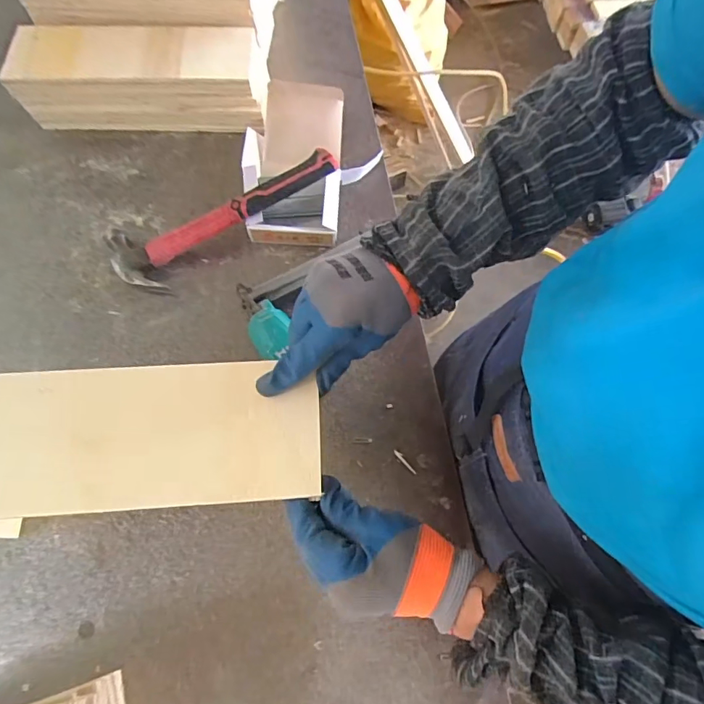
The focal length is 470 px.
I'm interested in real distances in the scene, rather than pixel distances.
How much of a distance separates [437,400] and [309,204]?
336mm

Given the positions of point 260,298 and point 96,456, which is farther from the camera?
point 260,298

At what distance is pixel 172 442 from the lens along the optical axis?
0.383 metres

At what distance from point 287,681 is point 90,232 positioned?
24.89 inches

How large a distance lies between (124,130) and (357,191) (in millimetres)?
387

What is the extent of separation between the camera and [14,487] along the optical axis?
0.366 m

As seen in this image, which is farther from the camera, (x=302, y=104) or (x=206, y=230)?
(x=302, y=104)

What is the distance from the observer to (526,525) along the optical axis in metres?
0.420

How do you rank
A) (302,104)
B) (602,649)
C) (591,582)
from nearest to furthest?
1. (602,649)
2. (591,582)
3. (302,104)

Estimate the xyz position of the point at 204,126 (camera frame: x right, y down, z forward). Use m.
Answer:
(-0.233, -0.357, 0.765)

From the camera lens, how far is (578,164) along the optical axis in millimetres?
352

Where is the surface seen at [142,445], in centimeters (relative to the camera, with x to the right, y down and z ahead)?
(-16.7, 7.5, 38.2)

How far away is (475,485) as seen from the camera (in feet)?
1.647

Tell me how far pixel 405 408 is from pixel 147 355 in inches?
13.26

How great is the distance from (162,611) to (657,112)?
635 millimetres

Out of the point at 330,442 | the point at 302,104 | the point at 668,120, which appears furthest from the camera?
the point at 302,104

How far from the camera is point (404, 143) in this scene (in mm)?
1770

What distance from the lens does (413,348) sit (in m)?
0.614

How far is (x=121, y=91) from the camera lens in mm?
712

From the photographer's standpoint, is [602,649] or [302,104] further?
[302,104]

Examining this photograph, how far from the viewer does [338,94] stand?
0.747 m

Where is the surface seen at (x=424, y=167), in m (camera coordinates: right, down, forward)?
(0.272, -0.681, 1.746)

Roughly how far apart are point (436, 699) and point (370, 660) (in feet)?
0.248
